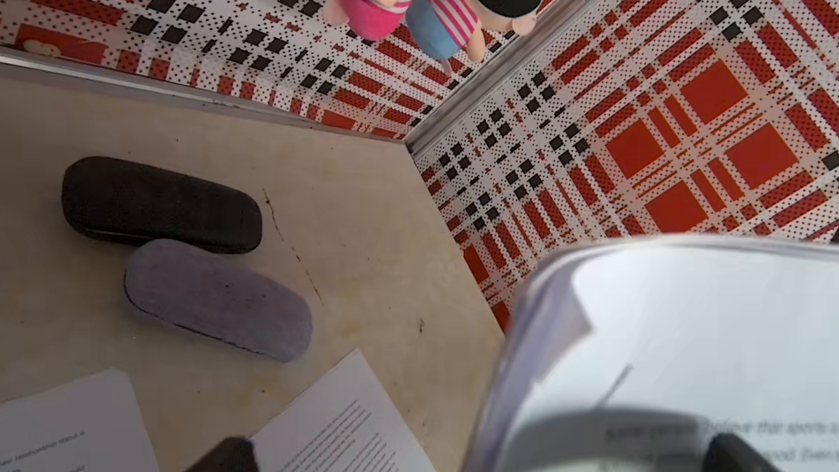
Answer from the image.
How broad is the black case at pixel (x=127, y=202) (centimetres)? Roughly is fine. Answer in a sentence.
The span of the black case at pixel (x=127, y=202) from edge to edge is 6 cm.
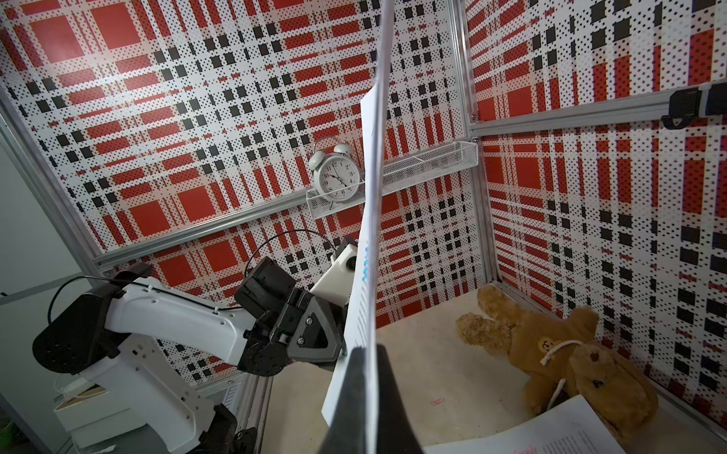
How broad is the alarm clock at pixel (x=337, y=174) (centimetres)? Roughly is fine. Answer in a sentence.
The span of the alarm clock at pixel (x=337, y=174) from edge to edge is 11 cm.
